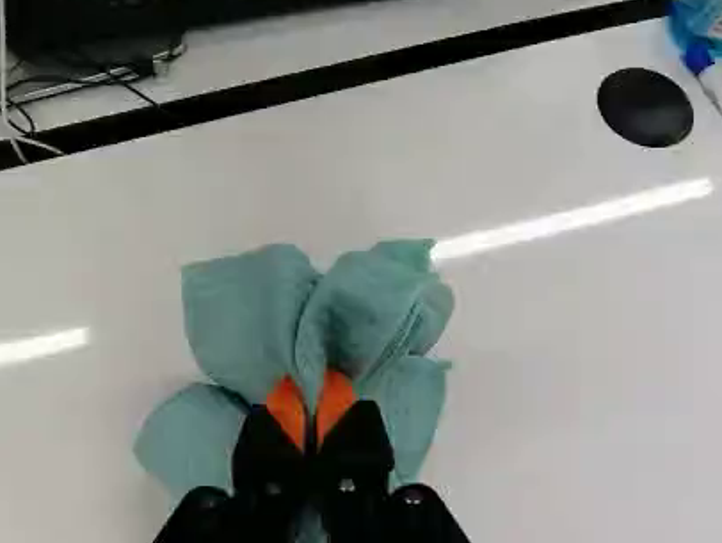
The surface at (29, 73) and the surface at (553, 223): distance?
19.0 in.
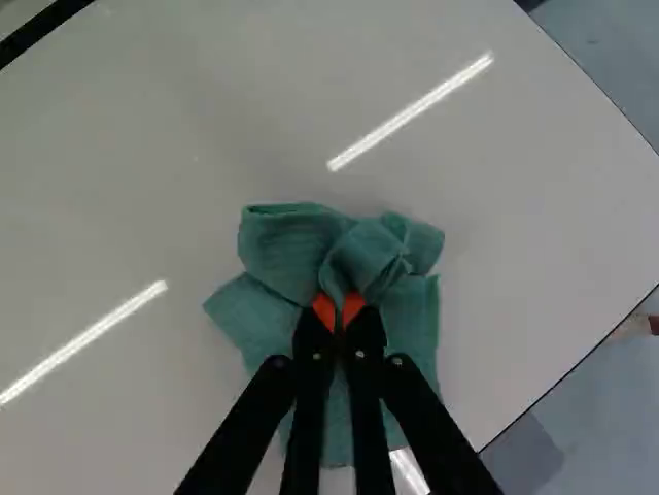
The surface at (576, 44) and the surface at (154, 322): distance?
70.4 in.
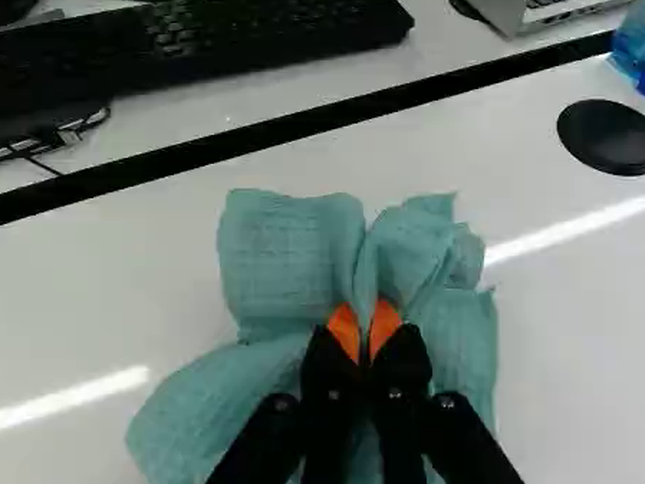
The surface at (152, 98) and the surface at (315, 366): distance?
12.3 in.
